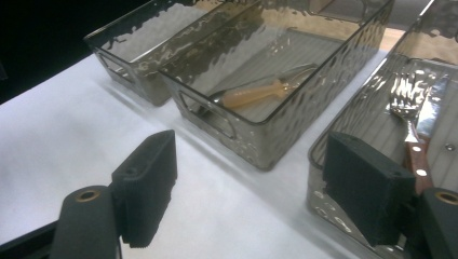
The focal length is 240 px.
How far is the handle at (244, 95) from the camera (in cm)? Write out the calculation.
Physical span ≈ 8.3 cm
Edge pixels: (222, 100), (284, 87)
Span in the image = √((284 - 222)² + (100 - 87)²) = 63 px
Depth = focal length × physical span / span in the image = 240 × 8.3 / 63 = 31.6 cm
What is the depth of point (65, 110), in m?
0.378
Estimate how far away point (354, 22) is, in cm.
33.3
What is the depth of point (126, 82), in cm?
35.6
